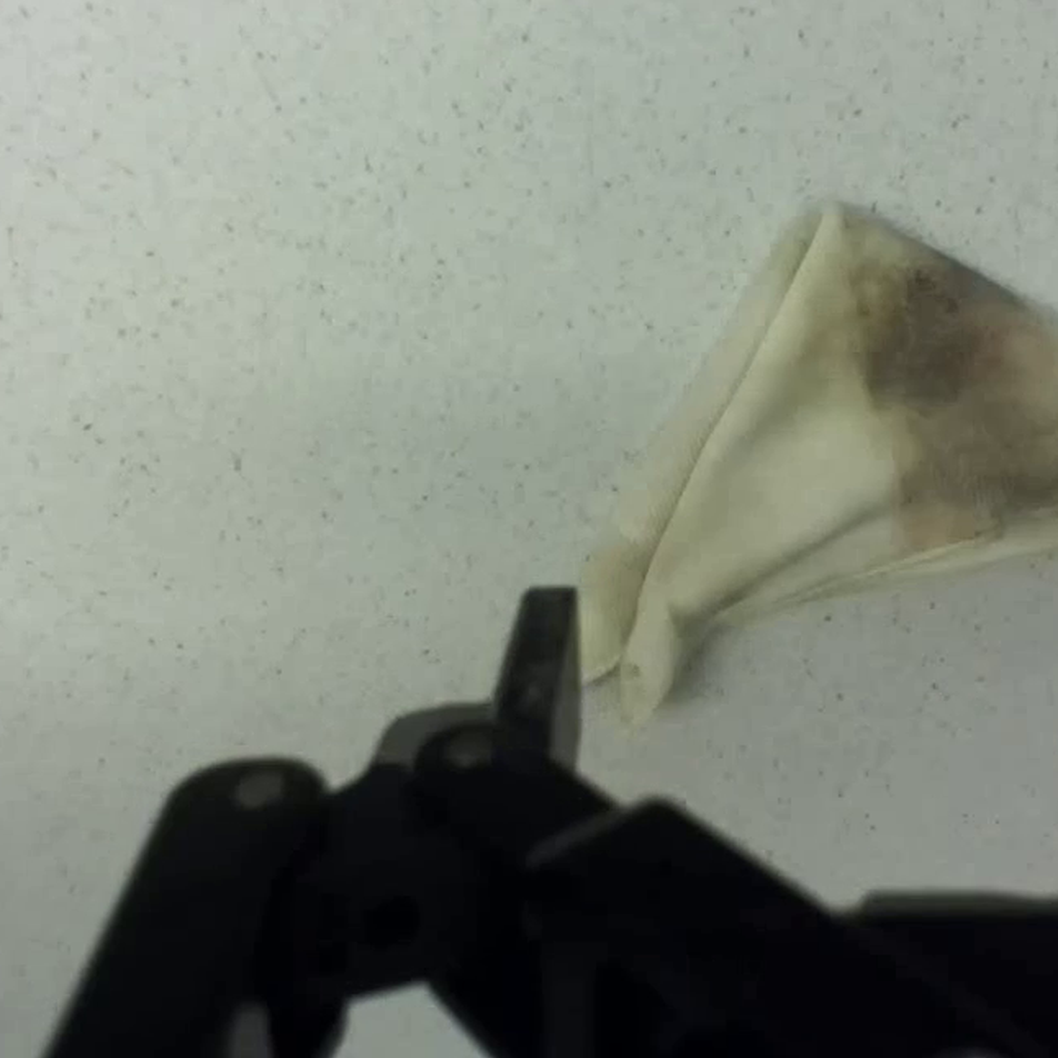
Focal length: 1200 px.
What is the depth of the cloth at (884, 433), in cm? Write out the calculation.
True size ≈ 13.5 cm
Edges: (814, 215), (930, 572)
Size in pixels = √((930 − 814)² + (572 − 215)²) = 375 px
Depth = focal length × true size ÷ size in pixels = 1200 × 13.5 ÷ 375 = 43.2 cm
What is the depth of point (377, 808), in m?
0.115
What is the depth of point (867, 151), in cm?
38.7
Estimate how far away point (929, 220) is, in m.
0.396
